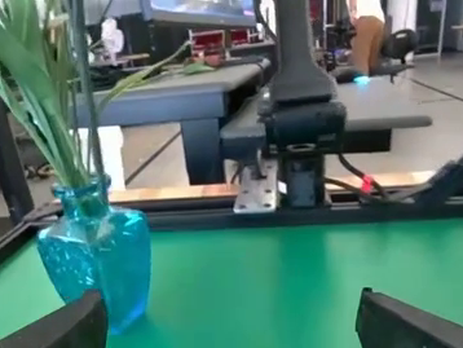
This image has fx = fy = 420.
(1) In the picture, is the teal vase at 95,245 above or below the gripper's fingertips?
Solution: Above
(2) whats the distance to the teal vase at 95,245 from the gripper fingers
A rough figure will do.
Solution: Around 0.21 m
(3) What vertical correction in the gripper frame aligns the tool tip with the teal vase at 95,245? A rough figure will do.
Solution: Down by 0.05 m
